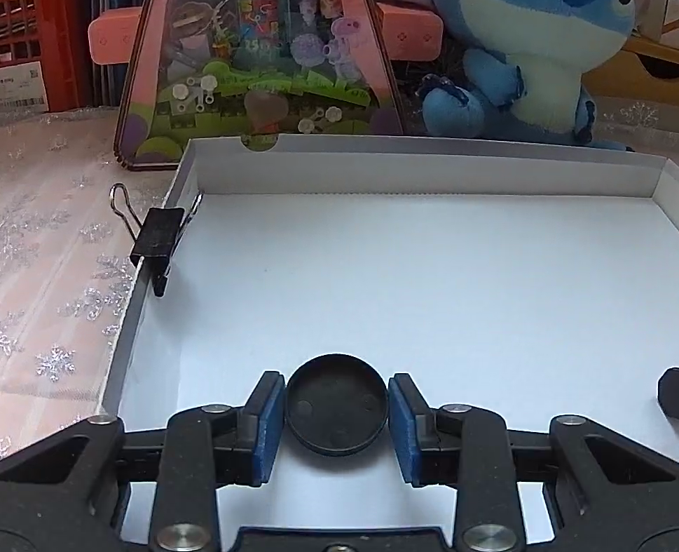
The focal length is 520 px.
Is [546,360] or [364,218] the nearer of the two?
[546,360]

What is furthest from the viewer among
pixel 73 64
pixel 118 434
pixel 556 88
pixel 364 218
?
pixel 73 64

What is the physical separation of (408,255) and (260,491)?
5.31 inches

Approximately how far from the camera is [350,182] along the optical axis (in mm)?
283

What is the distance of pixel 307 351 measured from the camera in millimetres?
197

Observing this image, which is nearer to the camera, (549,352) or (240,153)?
(549,352)

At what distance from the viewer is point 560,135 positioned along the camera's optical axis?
30.7 cm

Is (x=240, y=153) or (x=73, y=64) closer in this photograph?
(x=240, y=153)

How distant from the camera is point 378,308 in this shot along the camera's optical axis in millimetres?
218

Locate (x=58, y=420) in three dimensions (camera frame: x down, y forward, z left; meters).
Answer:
(0.051, 0.161, 0.099)

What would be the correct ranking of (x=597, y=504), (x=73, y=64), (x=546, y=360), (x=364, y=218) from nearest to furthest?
1. (x=597, y=504)
2. (x=546, y=360)
3. (x=364, y=218)
4. (x=73, y=64)

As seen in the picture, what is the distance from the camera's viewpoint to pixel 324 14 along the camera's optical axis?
272 mm

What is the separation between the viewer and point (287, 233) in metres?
0.253

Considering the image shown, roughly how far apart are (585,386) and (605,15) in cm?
22.5

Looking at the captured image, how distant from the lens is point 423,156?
279 millimetres

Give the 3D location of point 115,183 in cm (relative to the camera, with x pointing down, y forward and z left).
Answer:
(-5.2, 27.6, 12.7)

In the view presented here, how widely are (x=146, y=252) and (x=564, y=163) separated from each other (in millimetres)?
238

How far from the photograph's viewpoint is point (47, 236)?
0.241 metres

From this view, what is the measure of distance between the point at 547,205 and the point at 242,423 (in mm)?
239

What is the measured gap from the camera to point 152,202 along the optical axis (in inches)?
10.71

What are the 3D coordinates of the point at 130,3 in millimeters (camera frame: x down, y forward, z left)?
(-206, 336, 159)

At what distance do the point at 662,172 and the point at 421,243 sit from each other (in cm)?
18.5

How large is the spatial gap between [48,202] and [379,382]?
0.715 feet
